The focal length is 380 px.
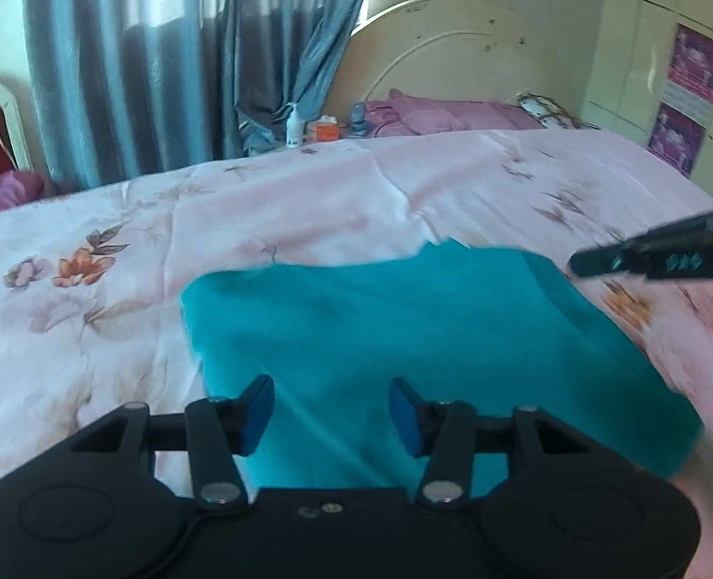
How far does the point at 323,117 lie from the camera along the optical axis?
137.4cm

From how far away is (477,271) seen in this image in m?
0.258

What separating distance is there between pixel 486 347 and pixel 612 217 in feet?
1.216

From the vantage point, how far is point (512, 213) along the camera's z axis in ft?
1.256

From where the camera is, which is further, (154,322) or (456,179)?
(456,179)

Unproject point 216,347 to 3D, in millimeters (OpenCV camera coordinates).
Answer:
(-78, 33, 197)

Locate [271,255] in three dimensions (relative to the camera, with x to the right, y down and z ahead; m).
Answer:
(-0.063, -0.025, 0.273)

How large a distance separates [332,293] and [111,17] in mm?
1286

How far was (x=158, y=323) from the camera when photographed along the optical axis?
20.8cm

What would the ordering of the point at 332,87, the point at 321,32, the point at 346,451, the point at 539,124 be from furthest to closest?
1. the point at 539,124
2. the point at 332,87
3. the point at 321,32
4. the point at 346,451

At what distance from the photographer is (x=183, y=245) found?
26.5 cm

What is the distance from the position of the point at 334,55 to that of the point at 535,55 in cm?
125.3

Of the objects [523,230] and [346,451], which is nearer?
[346,451]

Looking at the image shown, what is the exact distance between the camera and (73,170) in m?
0.991

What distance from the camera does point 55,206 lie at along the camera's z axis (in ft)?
0.968

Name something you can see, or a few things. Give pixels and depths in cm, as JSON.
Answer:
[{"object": "pink floral bedsheet", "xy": [89, 317], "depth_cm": 19.8}, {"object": "teal garment", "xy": [423, 336], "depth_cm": 21.2}, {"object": "headboard", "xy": [464, 48], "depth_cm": 146.7}]

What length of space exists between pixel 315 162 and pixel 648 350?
0.388 m

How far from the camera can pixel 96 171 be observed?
1039 millimetres
